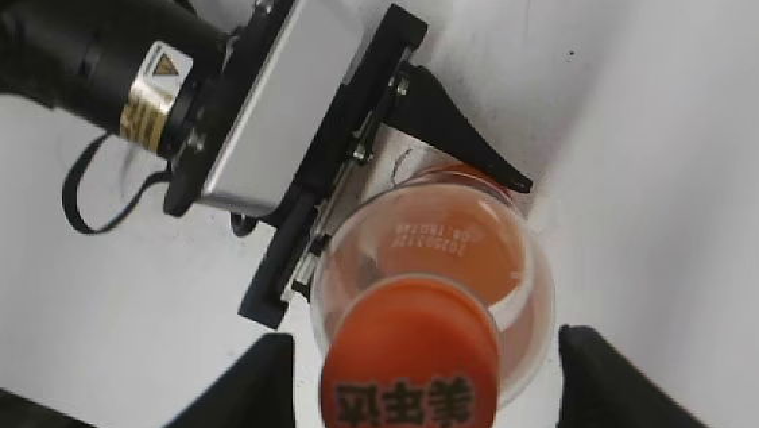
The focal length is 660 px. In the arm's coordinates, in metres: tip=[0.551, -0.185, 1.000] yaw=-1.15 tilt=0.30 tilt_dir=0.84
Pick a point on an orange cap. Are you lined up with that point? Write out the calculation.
Orange cap: pixel (407, 396)
Going straight down, the gripper lands at: (428, 383)
Gap right in the picture ≈ -0.001 m
Gap up in the picture ≈ 0.005 m
Picture right, in the arm's axes = (cos(yaw), sin(yaw)) = (cos(-1.15), sin(-1.15)) = (0.408, -0.913)
Picture up, in the arm's axes = (-sin(yaw), cos(yaw)) = (0.913, 0.408)
Move = gap right × picture right + gap up × picture up = -0.001 × (0.408, -0.913) + 0.005 × (0.913, 0.408) = (0.004, 0.003) m
New position = tip + move = (0.551, -0.185) + (0.004, 0.003) = (0.555, -0.182) m
Distance to move = √(0.004² + 0.003²) = 0.005 m
Lined up (within 0.02 m)? 0.005 < 0.02, so yes
